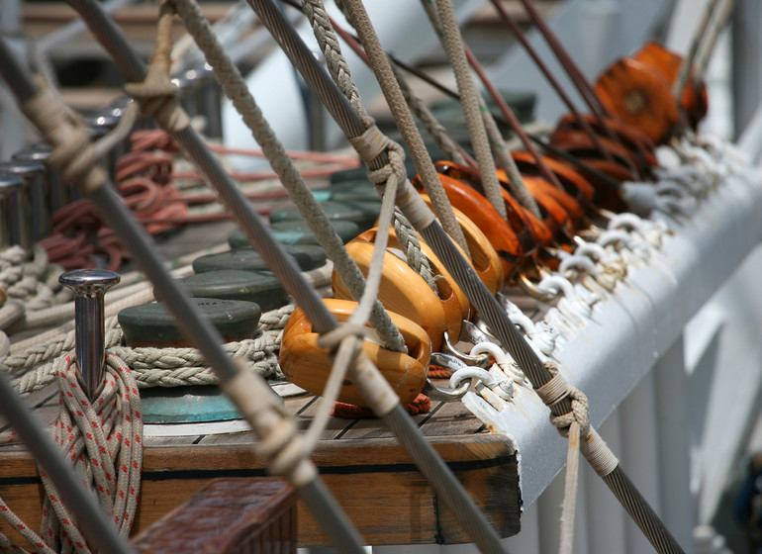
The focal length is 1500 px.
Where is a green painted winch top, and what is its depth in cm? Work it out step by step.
Pixel: (170, 334)
Endpoints: (122, 327), (260, 315)
Apparent size = √((260 - 122)² + (327 - 315)²) = 139 px
Actual size ≈ 14.4 cm
Depth = focal length × actual size / apparent size = 1500 × 14.4 / 139 = 155.4 cm
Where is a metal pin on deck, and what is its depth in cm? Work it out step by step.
Pixel: (90, 322)
Endpoints: (88, 269), (91, 400)
Apparent size = √((91 - 88)² + (400 - 269)²) = 131 px
Actual size ≈ 12.8 cm
Depth = focal length × actual size / apparent size = 1500 × 12.8 / 131 = 146.6 cm
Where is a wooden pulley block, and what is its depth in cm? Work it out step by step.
Pixel: (386, 360)
Endpoints: (281, 348), (428, 364)
Apparent size = √((428 - 281)² + (364 - 348)²) = 148 px
Actual size ≈ 14.5 cm
Depth = focal length × actual size / apparent size = 1500 × 14.5 / 148 = 147.0 cm
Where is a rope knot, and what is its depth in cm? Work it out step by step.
Pixel: (560, 395)
Endpoints: (545, 361), (583, 436)
Apparent size = √((583 - 545)² + (436 - 361)²) = 84 px
Actual size ≈ 8.4 cm
Depth = focal length × actual size / apparent size = 1500 × 8.4 / 84 = 150.0 cm
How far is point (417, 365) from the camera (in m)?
1.478
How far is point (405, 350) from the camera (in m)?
1.491
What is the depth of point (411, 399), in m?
1.497
